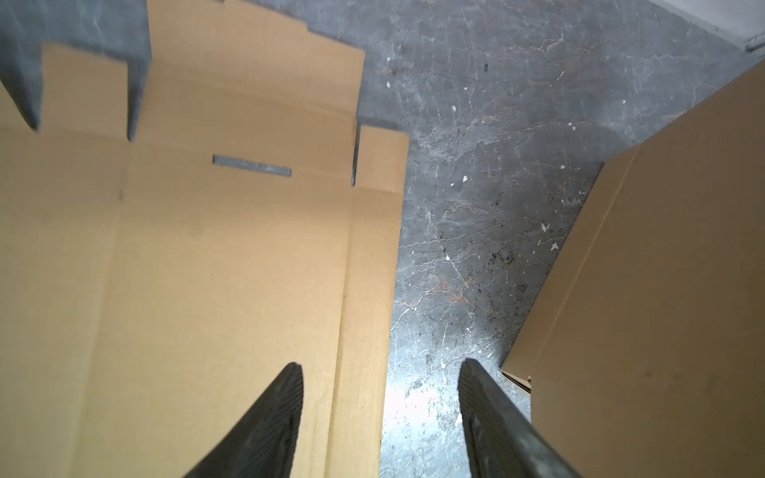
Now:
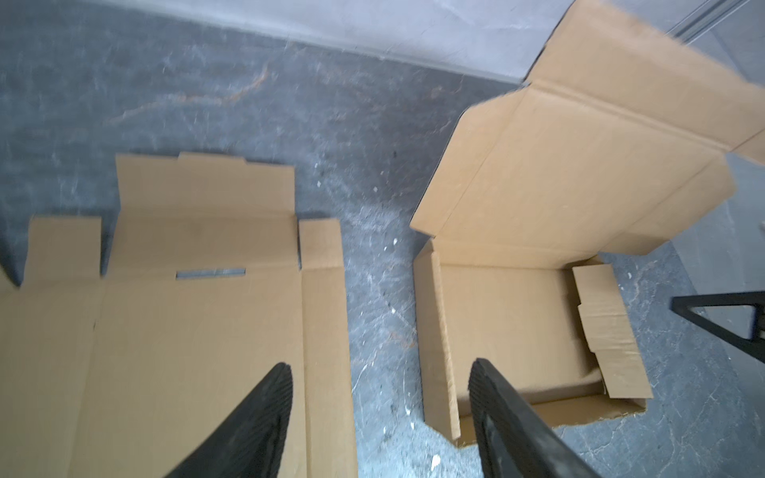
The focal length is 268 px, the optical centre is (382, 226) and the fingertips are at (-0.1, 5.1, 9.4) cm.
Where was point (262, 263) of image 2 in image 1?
[311, 168]
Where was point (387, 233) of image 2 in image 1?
[458, 167]
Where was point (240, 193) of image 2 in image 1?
[295, 73]
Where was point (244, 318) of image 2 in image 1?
[285, 227]
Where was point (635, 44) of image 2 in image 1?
out of view
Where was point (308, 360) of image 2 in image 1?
[348, 290]
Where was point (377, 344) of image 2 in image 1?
[424, 290]
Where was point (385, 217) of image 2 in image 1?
[459, 147]
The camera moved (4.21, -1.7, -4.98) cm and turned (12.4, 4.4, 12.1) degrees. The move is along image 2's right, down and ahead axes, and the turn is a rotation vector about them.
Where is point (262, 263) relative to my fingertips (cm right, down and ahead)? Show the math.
In image 1: (311, 168)
Lens distortion: small
Without the rotation = (311, 168) rotated by (-12.4, -4.4, -12.1) degrees = (285, 244)
Disparity in x = 285 − 262 = 23 px
Pixels from centre = 285 − 382 = -97 px
Depth = (focal length × move right − pixels from centre × move ahead) / disparity = (268 × 4.21 − (-97) × (-4.98)) / 23 = (1128.28 − 483.06) / 23 = 645.22 / 23 = 28.1 cm
Right of the camera ≈ -12.6 cm
Down from the camera ≈ 3.6 cm
Offset = (right, down, depth) − fingertips = (-12.6, 3.6, 28.1) − (-0.1, 5.1, 9.4) = (-12.5, -1.5, 18.7) cm
Would the fingertips close on that exact spot? no
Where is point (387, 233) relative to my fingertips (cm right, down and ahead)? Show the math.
In image 1: (458, 167)
Lens distortion: small
Without the rotation = (458, 167) rotated by (-12.4, -4.4, -12.1) degrees = (427, 214)
Disparity in x = 427 − 387 = 40 px
Pixels from centre = 427 − 382 = 45 px
Depth = (focal length × move right − pixels from centre × move ahead) / disparity = (268 × 4.21 − 45 × (-4.98)) / 40 = (1128.28 − (-224.1)) / 40 = 1352.38 / 40 = 33.8 cm
Right of the camera = (x − centre x) × depth / focal length = (387 − 382) × 33.8 / 268 = 0.6 cm
Down from the camera = (y − centre y) × depth / focal length = (233 − 226) × 33.8 / 268 = 0.9 cm
Offset = (right, down, depth) − fingertips = (0.6, 0.9, 33.8) − (-0.1, 5.1, 9.4) = (0.7, -4.2, 24.4) cm
Would the fingertips close on that exact spot? no
